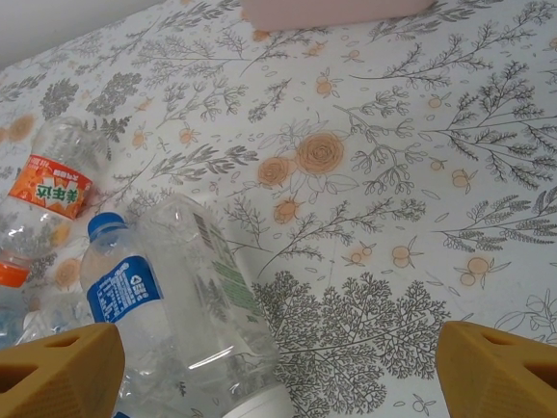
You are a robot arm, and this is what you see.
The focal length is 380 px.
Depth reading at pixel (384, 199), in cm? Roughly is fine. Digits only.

28

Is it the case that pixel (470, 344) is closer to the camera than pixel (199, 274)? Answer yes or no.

yes

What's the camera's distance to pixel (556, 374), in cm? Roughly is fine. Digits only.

7

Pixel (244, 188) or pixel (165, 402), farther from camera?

pixel (244, 188)

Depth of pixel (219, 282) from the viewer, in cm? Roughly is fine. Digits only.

24

